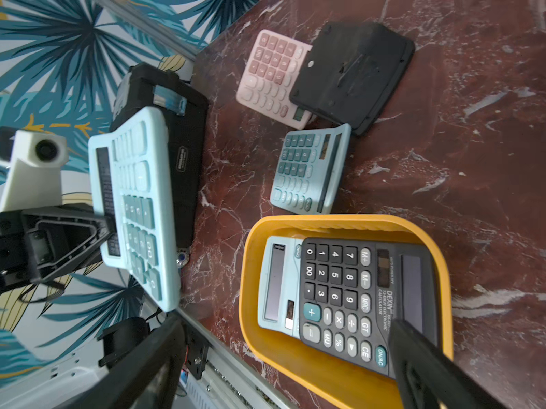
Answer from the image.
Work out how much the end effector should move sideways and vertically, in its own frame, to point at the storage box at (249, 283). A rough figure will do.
2 in to the left, 6 in down
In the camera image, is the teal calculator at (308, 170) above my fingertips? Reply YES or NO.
YES
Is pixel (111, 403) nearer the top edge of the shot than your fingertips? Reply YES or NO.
NO
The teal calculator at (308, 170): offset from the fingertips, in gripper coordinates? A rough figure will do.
1 in to the right, 1 in down, 10 in forward
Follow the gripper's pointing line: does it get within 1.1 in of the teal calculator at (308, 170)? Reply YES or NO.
NO
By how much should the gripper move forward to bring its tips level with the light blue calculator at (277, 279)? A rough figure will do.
approximately 7 in
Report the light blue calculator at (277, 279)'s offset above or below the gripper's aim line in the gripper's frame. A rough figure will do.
6 in down
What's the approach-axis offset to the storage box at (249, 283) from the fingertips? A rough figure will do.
approximately 7 in
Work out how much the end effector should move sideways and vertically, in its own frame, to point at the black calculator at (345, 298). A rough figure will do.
3 in to the right, 4 in down
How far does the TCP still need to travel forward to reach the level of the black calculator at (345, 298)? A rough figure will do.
approximately 5 in
